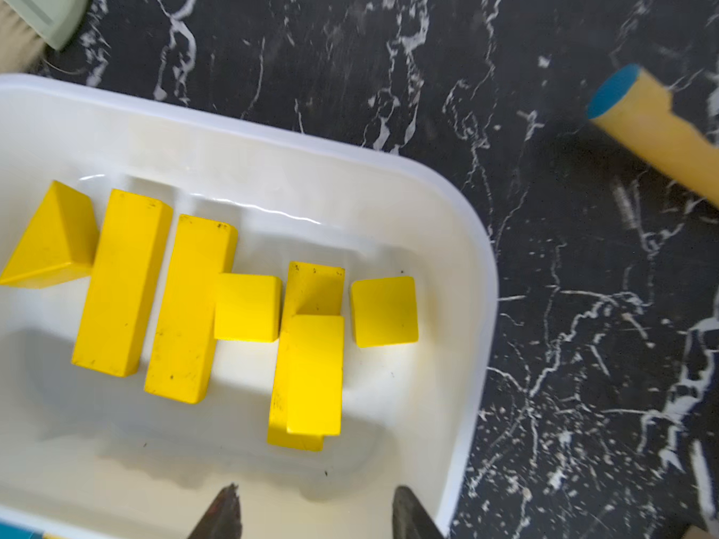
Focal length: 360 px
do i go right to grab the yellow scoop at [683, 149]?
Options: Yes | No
Yes
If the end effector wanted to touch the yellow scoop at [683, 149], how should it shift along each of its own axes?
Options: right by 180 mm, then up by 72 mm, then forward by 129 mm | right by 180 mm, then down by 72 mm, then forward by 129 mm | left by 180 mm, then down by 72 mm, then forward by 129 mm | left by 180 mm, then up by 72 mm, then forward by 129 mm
right by 180 mm, then up by 72 mm, then forward by 129 mm
